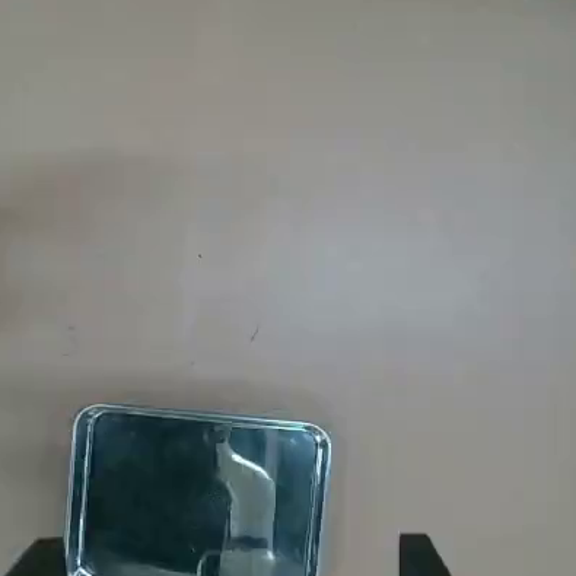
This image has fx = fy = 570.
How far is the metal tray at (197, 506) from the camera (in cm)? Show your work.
Real size ~ 26.4 cm
Opposite edges: (69, 497), (321, 521)
Size in the image = sqrt((321 - 69)**2 + (521 - 497)**2) = 253 px
Distance from the camera = focal length * real size / size in the image = 570 * 26.4 / 253 = 59.5 cm
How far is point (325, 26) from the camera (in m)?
0.578
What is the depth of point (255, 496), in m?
0.585
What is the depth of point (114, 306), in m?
0.589
